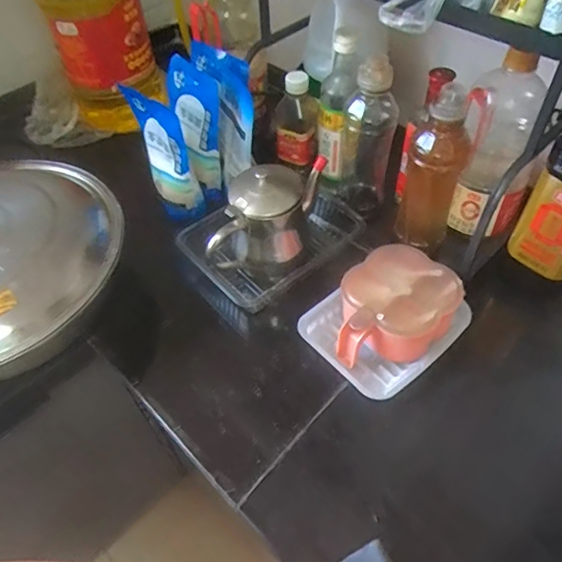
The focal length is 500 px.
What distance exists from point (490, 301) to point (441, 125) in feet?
0.976

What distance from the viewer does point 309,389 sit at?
1.862ft

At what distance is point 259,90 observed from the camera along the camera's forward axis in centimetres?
81.7

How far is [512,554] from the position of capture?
471 mm

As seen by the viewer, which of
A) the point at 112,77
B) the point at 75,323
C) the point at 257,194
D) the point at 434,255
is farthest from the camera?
the point at 112,77

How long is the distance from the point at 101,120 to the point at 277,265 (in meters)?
0.479

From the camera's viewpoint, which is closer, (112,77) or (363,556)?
(363,556)

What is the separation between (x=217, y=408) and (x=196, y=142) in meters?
0.385

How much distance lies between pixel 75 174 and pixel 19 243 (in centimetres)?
14.0

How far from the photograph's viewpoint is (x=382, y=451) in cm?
51.5

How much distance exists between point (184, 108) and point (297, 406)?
0.456 metres

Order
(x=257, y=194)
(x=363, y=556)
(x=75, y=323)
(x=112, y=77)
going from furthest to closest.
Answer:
(x=112, y=77), (x=257, y=194), (x=75, y=323), (x=363, y=556)

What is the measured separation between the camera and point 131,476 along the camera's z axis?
65.2 cm

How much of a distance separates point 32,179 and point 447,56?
57.2cm

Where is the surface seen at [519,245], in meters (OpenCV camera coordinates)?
(0.295, -0.044, 0.618)

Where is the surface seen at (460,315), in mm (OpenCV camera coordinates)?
(211, 41, 589)

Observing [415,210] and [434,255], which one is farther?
[434,255]

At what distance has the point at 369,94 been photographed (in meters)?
0.605

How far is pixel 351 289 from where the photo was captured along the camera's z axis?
59.0cm

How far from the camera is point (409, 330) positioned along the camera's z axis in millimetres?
541

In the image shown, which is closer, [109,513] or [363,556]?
[363,556]

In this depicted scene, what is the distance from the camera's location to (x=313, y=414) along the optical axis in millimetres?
552

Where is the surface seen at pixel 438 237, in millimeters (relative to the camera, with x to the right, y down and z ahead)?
(208, -58, 660)
